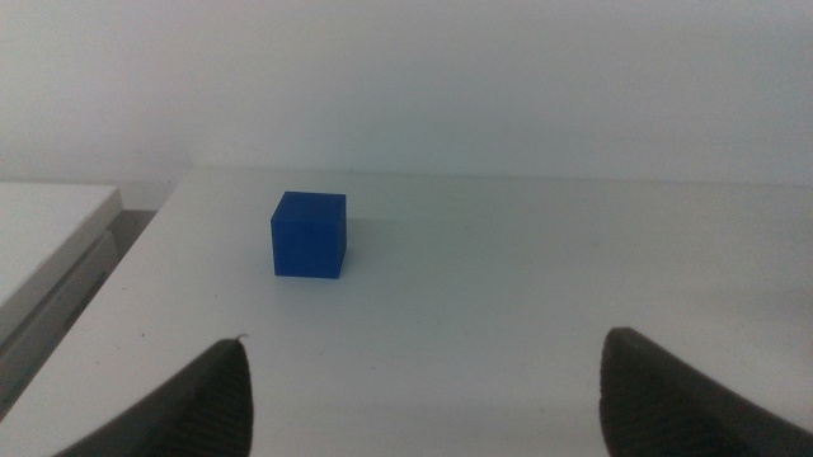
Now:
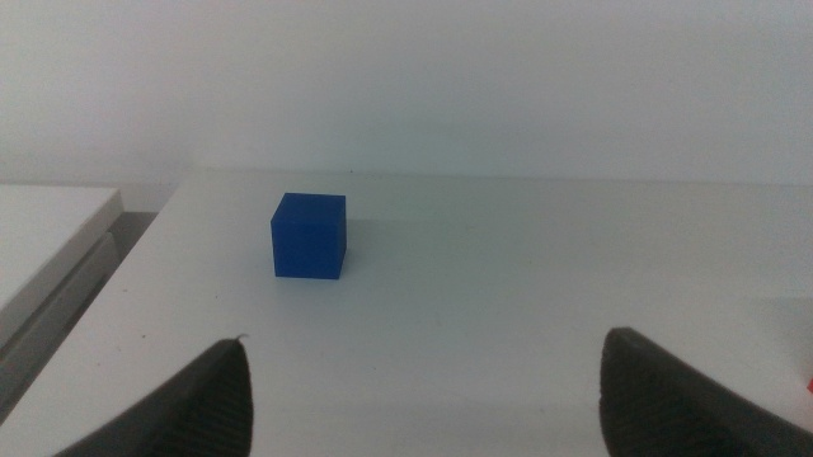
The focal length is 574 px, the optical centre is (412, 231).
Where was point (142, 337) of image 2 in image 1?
[142, 335]
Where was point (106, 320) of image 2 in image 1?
[105, 318]
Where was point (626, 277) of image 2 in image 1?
[627, 277]
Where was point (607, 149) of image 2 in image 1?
[608, 148]
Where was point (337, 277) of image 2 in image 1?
[337, 276]
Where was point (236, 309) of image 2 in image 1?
[236, 307]
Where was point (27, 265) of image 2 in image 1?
[26, 263]
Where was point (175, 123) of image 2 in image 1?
[175, 121]
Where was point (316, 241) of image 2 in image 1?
[317, 240]
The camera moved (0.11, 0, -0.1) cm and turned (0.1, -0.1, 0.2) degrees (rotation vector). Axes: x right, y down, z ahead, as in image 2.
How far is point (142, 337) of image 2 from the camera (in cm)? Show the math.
In image 1: (142, 335)
Lens distortion: small
Corrected for the turn = (142, 335) rotated by (-0.1, 0.1, -0.2) degrees = (144, 337)
Disparity in x = 144 - 142 = 2 px, too small to triangulate
Depth: about 39.0 cm
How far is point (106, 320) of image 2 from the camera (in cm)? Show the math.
In image 1: (105, 318)
Lens distortion: small
Corrected for the turn = (105, 318) rotated by (-0.1, 0.1, -0.2) degrees = (107, 320)
Disparity in x = 107 - 106 = 1 px, too small to triangulate
Depth: about 40.2 cm
